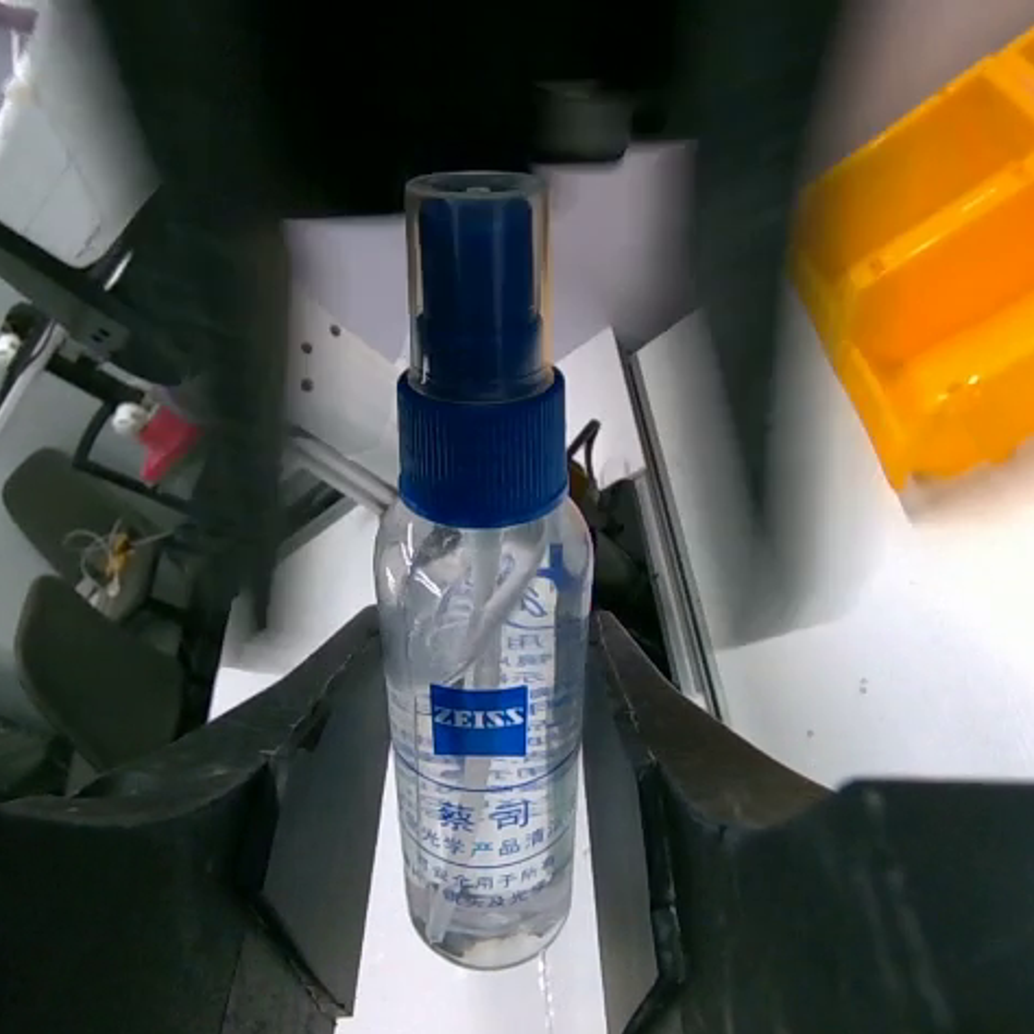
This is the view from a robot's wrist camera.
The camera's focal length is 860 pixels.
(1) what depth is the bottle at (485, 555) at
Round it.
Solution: around 11 centimeters
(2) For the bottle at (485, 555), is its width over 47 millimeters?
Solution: no
